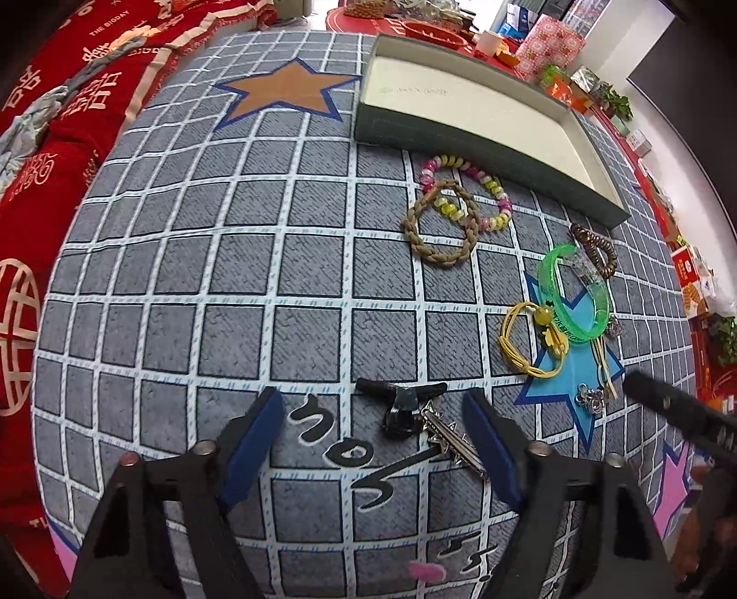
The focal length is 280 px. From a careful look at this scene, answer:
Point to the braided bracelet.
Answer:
[442, 226]

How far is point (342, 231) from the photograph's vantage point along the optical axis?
0.514 ft

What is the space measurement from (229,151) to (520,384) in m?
0.250

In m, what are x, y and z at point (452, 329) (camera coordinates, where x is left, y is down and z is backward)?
(-0.044, 0.008, -0.151)

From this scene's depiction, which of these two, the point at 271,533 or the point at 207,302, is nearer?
the point at 271,533

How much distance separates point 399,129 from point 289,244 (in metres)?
0.113

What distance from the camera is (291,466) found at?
117mm

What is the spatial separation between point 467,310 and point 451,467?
0.087m

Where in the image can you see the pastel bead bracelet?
[504, 206]

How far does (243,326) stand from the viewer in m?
0.133

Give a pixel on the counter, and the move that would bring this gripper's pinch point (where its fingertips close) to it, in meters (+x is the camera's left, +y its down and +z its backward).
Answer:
(286,258), offset (0.046, -0.065, -0.016)

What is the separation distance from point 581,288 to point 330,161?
8.47 inches

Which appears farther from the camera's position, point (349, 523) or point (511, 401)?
point (511, 401)

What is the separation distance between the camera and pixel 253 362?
128mm

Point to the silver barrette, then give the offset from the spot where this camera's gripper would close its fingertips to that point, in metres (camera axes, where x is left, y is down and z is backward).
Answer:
(454, 443), offset (-0.041, 0.029, 0.003)

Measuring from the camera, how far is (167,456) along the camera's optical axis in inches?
4.14

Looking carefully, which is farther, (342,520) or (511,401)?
(511,401)

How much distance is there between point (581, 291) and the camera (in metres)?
0.183

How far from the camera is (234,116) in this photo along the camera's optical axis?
175 millimetres

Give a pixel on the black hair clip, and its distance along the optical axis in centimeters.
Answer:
[400, 406], 11.9 centimeters

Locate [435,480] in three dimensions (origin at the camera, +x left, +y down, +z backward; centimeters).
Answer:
(-3.2, 8.5, -12.6)

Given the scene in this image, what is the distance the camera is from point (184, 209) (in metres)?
0.144
